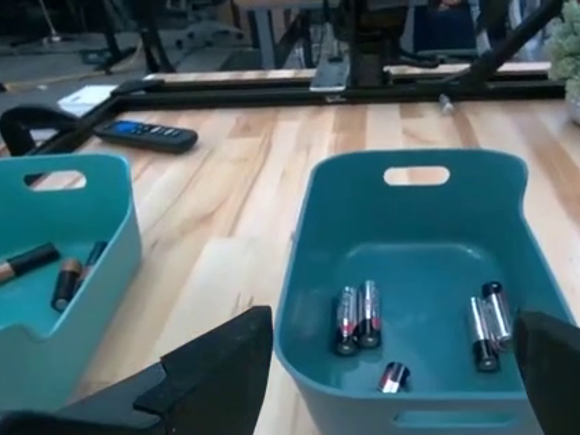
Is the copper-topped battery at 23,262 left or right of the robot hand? left
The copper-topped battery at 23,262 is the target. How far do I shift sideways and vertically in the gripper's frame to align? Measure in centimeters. left by 26.8, then down by 6.9
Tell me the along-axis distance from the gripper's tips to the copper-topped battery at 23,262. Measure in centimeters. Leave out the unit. 22.0
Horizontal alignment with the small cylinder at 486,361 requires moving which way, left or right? right
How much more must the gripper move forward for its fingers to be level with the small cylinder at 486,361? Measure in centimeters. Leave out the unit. 12.0
